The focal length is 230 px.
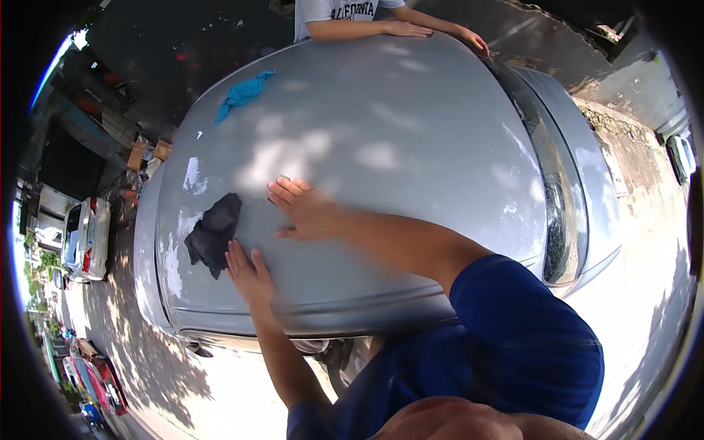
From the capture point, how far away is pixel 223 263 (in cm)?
49.7

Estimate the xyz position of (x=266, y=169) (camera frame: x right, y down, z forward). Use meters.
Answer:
(-0.232, -0.137, 0.518)

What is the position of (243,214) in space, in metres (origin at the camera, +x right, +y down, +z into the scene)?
(-0.292, -0.025, 0.513)

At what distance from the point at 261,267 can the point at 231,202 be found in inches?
8.00

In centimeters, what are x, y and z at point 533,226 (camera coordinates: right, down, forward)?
(42.6, 0.6, 43.7)

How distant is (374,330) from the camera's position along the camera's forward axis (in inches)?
18.65

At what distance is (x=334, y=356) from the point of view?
3.074 ft

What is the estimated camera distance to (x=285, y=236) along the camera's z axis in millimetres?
454

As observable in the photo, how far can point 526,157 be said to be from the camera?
17.59 inches

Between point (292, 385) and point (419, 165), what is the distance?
1.743 feet

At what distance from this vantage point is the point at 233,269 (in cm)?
47.0

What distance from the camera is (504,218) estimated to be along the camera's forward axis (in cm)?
44.1

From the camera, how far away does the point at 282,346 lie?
0.401 m

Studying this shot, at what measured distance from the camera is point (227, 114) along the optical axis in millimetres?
599
